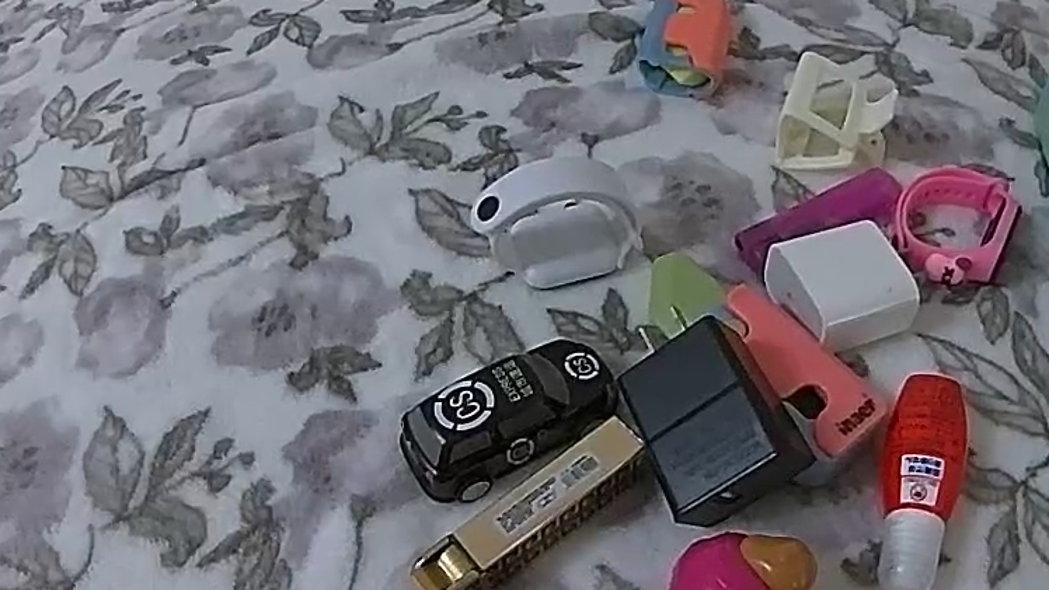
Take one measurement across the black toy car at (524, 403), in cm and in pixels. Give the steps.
True size: about 7.3 cm
Edges: (412, 471), (599, 358)
Apparent size = sqrt((599 - 412)^2 + (471 - 358)^2) = 218 px
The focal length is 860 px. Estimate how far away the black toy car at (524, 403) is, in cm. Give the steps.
Distance from the camera = focal length * true size / apparent size = 860 * 7.3 / 218 = 28.8 cm
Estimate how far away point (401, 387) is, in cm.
30.8
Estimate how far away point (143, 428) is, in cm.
31.0
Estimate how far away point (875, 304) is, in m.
0.281
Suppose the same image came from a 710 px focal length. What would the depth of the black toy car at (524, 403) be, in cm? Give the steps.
Distance from the camera = focal length * true size / apparent size = 710 * 7.3 / 218 = 23.8 cm
